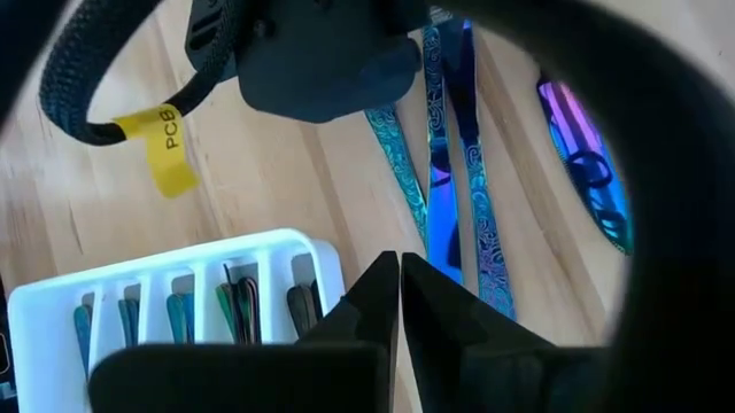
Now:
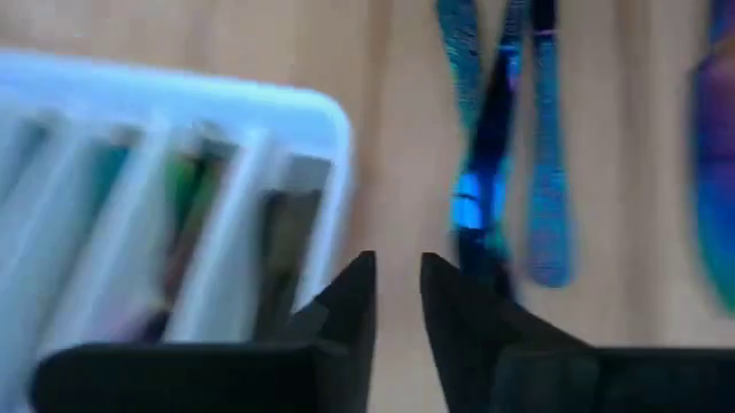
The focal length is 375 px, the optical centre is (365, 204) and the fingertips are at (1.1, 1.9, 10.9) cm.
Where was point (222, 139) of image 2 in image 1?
[246, 263]
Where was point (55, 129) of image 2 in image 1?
[139, 297]
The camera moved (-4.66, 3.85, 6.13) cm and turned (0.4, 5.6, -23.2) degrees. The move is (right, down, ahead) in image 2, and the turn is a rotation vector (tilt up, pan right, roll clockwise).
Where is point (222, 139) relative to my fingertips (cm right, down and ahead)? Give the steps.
Same point in image 1: (246, 263)
Lens distortion: small
Without the rotation = (246, 263) rotated by (-0.4, -5.6, 23.2) degrees = (190, 207)
Disparity in y = 207 - 139 = 68 px
Pixels from centre = 207 - 204 = 3 px
Depth = (focal length * move down - pixels from centre * move ahead) / disparity = (375 * 3.85 - 3 * 6.13) / 68 = (1443.75 - 18.39) / 68 = 1425.36 / 68 = 21.0 cm
Right of the camera = (x - centre x) * depth / focal length = (222 - 365) * 21.0 / 375 = -8.0 cm
Down from the camera = (y - centre y) * depth / focal length = (139 - 204) * 21.0 / 375 = -3.6 cm
Offset = (right, down, depth) - fingertips = (-8.0, -3.6, 21.0) - (1.1, 1.9, 10.9) = (-9.1, -5.5, 10.1) cm
Between the fingers? no
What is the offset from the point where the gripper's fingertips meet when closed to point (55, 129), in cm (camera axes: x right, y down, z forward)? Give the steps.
Same point in image 1: (139, 297)
Lens distortion: small
Without the rotation = (139, 297) rotated by (-0.4, -5.6, 23.2) degrees = (65, 195)
Disparity in y = 195 - 129 = 66 px
Pixels from centre = 195 - 204 = -9 px
Depth = (focal length * move down - pixels from centre * move ahead) / disparity = (375 * 3.85 - (-9) * 6.13) / 66 = (1443.75 - (-55.17)) / 66 = 1498.92 / 66 = 22.7 cm
Right of the camera ~ -19.0 cm
Down from the camera ~ -4.7 cm
Offset = (right, down, depth) - fingertips = (-19.0, -4.7, 22.7) - (1.1, 1.9, 10.9) = (-20.1, -6.6, 11.8) cm
Between the fingers? no
